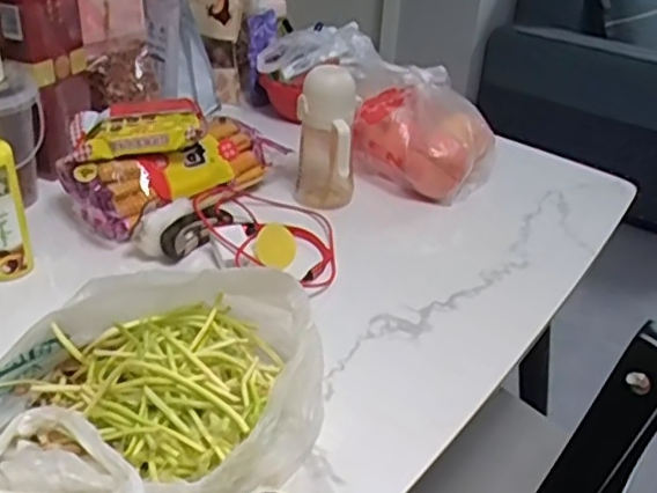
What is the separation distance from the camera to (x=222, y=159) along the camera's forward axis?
0.854 m

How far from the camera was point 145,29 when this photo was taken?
3.363ft

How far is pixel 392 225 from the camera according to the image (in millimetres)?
913

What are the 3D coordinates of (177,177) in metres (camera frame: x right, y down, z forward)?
(-0.185, -0.084, 0.844)

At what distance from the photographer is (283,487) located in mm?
508

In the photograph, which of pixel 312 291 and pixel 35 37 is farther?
pixel 35 37

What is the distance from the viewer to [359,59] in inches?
38.58

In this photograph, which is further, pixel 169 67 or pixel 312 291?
pixel 169 67

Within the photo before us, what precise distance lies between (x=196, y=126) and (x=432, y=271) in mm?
380

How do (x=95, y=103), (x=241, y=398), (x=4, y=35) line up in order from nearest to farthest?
(x=241, y=398)
(x=4, y=35)
(x=95, y=103)

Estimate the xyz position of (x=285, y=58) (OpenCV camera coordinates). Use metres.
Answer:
(-0.066, -0.286, 1.049)

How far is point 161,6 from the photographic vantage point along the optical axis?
1023mm

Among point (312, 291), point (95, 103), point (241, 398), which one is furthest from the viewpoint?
point (95, 103)

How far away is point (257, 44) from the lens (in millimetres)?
1141

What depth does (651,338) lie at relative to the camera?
1.439 feet

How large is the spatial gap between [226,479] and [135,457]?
6.9 cm

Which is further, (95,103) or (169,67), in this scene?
(169,67)

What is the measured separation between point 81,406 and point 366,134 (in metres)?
0.518

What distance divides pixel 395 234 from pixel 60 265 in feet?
1.374

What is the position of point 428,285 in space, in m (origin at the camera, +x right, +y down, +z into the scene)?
(0.142, 0.055, 0.978)

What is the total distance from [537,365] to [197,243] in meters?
0.550

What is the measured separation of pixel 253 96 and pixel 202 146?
336mm

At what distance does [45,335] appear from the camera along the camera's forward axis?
542 mm
